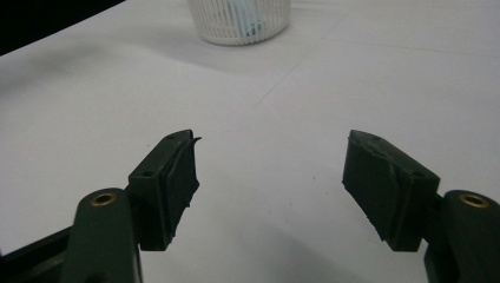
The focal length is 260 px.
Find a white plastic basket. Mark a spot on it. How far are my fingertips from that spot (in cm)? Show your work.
Where the fingertips would meet: pixel (269, 156), depth ~ 11.2 cm
White plastic basket: pixel (234, 21), depth ~ 27.7 cm
Forward = object depth - fingertip depth = 27.7 - 11.2 = 16.5 cm
Right of the fingertips ~ -2.6 cm
Down from the fingertips ~ -13.6 cm
Straight-line distance = sqrt(forward**2 + right**2 + down**2) = sqrt(16.5**2 + (-2.6)**2 + (-13.6)**2) = 21.5 cm
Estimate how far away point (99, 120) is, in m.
0.244
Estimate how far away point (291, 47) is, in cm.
27.9
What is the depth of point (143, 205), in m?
0.069
